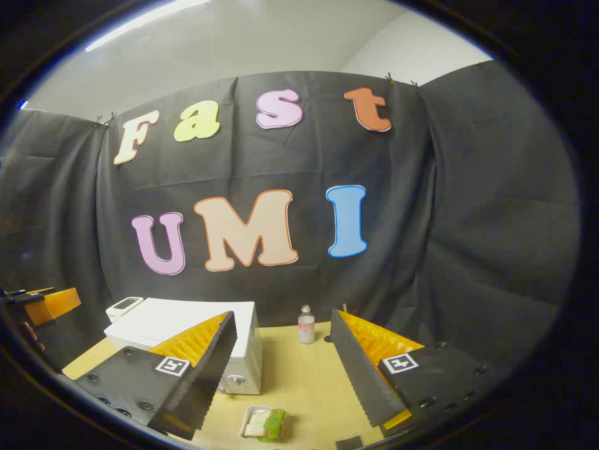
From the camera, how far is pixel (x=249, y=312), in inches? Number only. 20
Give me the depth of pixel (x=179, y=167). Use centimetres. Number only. 66
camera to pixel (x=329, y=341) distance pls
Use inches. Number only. 25
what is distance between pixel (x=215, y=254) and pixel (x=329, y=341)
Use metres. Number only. 0.58
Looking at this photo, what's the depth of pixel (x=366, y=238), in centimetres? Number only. 77
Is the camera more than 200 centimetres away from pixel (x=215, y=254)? No.
